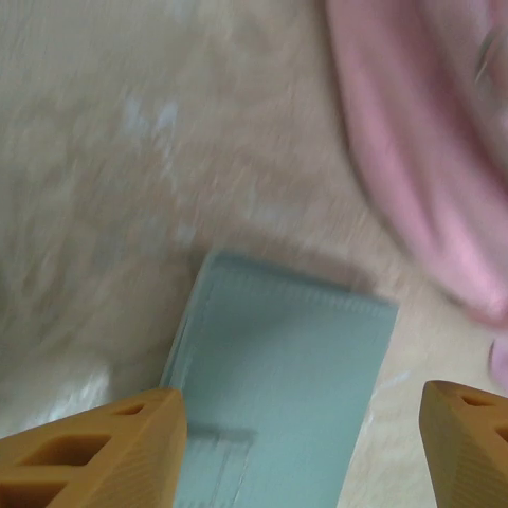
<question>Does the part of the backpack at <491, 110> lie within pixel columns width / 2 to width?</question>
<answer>yes</answer>
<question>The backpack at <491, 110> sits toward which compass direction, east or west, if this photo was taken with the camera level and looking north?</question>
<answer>east</answer>
